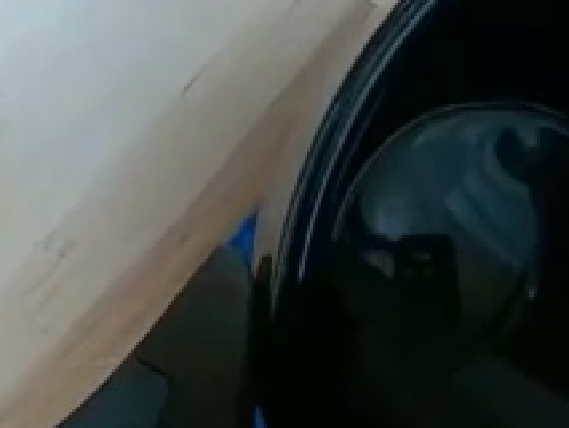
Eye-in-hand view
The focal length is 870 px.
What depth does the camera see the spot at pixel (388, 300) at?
9.1 cm.
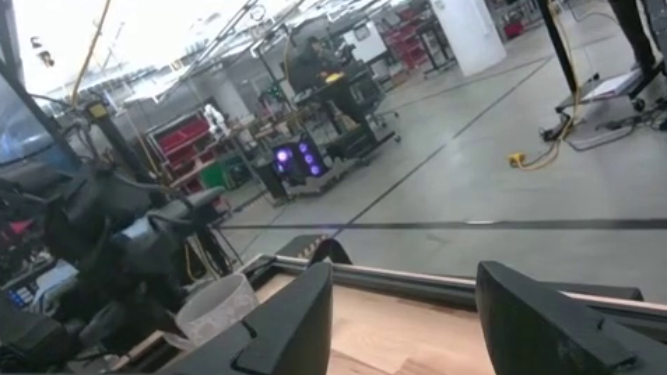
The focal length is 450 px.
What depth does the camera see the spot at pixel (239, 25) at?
497.5 cm.
